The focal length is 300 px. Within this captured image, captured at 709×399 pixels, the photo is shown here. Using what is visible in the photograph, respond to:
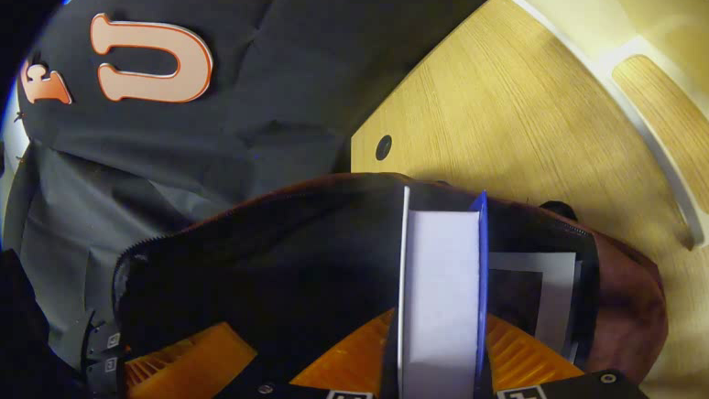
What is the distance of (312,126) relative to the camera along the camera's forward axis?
2.198 ft

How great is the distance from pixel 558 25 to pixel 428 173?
297 mm

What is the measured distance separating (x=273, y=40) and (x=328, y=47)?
96 millimetres

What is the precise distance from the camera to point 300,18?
0.371 meters

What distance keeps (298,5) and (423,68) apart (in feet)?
0.893

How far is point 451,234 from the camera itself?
11.6 centimetres

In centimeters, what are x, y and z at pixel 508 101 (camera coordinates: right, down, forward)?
(17.9, -13.7, 30.2)

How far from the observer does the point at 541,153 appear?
0.825ft

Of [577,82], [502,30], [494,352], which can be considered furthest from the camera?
[502,30]

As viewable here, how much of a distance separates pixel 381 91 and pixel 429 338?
574 mm

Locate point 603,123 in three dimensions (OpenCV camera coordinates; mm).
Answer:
(218, -81, 188)

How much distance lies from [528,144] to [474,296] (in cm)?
24.0

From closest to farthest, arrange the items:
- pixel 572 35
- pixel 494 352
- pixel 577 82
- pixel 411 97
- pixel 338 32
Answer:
pixel 494 352
pixel 572 35
pixel 577 82
pixel 338 32
pixel 411 97

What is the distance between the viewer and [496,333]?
0.350ft

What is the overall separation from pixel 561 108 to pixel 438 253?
0.246 m

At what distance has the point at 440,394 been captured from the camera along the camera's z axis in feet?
0.304

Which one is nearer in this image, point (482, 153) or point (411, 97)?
point (482, 153)

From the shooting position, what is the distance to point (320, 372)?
0.298ft

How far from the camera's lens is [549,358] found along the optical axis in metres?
0.078

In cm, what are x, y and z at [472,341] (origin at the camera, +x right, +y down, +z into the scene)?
(4.3, 6.5, 9.9)

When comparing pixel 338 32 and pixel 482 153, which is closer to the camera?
pixel 482 153

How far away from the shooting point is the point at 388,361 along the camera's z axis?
3.86 inches

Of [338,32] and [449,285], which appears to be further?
[338,32]
